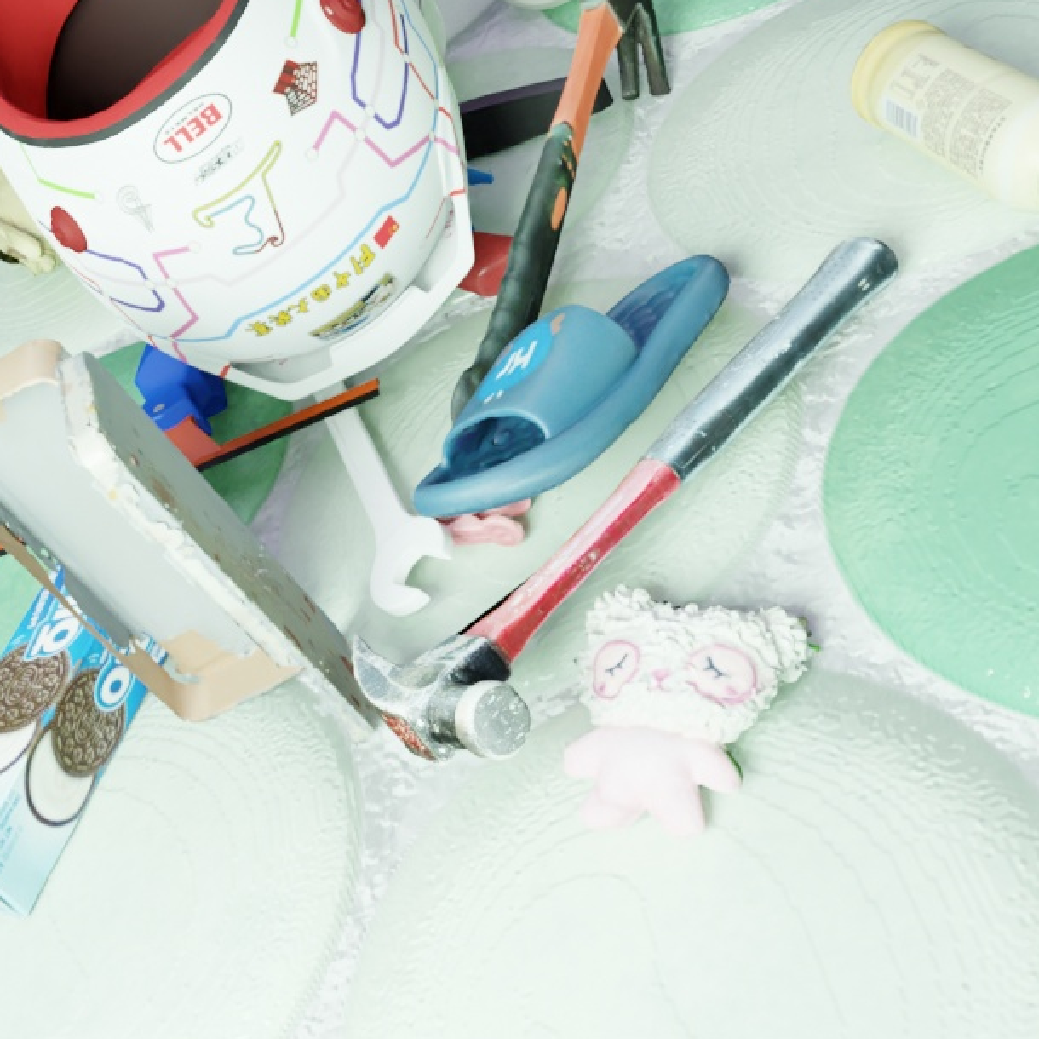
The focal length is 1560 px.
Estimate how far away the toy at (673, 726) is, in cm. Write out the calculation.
Edge pixels: (580, 657), (810, 655)
Real size across the line of sight ≈ 9.0 cm
Size in pixels = √((810 − 580)² + (657 − 655)²) = 230 px
Depth = focal length × real size ÷ size in pixels = 1560 × 9.0 ÷ 230 = 61.0 cm
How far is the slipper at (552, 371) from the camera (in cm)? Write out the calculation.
Edge pixels: (437, 517), (702, 255)
Real size across the line of sight ≈ 17.3 cm
Size in pixels = √((702 − 437)² + (517 − 255)²) = 373 px
Depth = focal length × real size ÷ size in pixels = 1560 × 17.3 ÷ 373 = 72.4 cm
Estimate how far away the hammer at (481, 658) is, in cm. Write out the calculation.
Edge pixels: (371, 700), (896, 264)
Real size across the line of sight ≈ 30.0 cm
Size in pixels = √((896 − 371)² + (700 − 264)²) = 682 px
Depth = focal length × real size ÷ size in pixels = 1560 × 30.0 ÷ 682 = 68.6 cm
